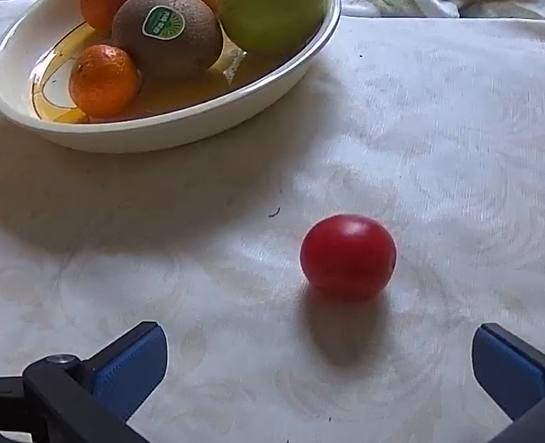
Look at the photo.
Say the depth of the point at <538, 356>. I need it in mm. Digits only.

101

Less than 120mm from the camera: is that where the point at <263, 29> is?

nope

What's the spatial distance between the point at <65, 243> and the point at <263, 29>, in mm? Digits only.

137

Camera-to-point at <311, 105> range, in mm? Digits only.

254

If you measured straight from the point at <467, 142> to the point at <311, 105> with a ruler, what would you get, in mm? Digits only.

78

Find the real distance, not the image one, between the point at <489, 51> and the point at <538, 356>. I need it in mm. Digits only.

228

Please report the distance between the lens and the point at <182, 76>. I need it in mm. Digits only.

247

